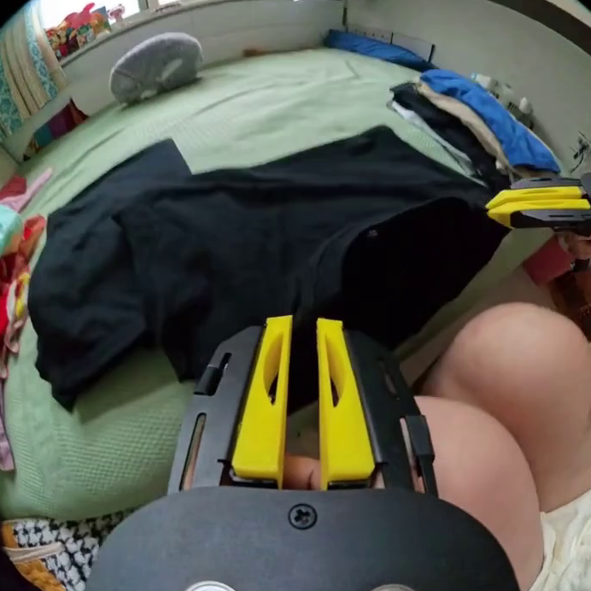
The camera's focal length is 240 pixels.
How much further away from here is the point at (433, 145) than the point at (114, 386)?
Approximately 21.0 centimeters
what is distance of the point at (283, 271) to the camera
Approximately 29.6 centimeters
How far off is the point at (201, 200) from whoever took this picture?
Approximately 32.9 centimeters
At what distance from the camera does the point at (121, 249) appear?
Approximately 29.5 centimeters
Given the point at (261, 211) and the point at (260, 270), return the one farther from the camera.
The point at (261, 211)
